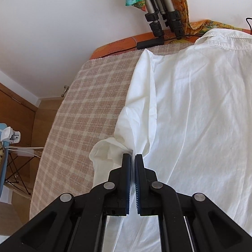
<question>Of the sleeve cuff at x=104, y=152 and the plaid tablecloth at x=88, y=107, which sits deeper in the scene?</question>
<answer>The plaid tablecloth is further.</answer>
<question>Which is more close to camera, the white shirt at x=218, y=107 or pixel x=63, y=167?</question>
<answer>Closer: the white shirt at x=218, y=107</answer>
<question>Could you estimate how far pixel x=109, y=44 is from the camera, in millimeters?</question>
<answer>404mm.</answer>
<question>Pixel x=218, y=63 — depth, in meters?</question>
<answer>Somewhere near 0.173m.</answer>
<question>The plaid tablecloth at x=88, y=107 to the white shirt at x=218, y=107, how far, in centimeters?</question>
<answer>approx 25.4cm</answer>
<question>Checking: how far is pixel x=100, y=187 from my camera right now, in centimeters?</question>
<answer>Approximately 7.7cm.</answer>
